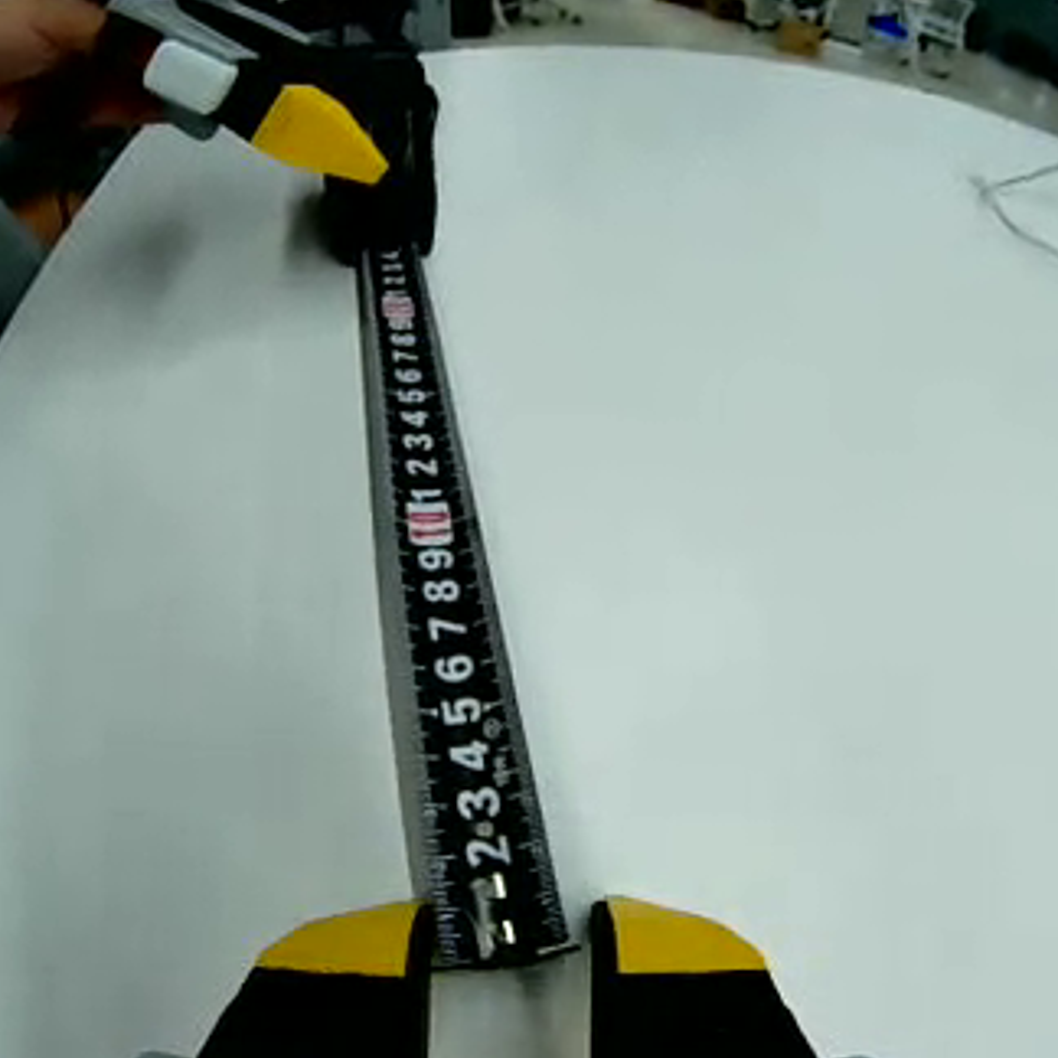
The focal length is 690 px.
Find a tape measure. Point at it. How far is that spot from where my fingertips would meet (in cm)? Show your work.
Where the fingertips would meet: at (531, 872), depth ≈ 12.5 cm
Tape measure: at (471, 798), depth ≈ 13.3 cm
Forward = object depth - fingertip depth = 13.3 - 12.5 = 0.8 cm
Right of the fingertips ≈ -1.2 cm
Down from the fingertips ≈ -1.3 cm
Total distance = √(forward² + right² + down²) = √(0.8² + (-1.2)² + (-1.3)²) = 1.9 cm
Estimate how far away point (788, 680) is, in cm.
15.2
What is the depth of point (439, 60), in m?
0.485
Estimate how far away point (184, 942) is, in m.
0.118
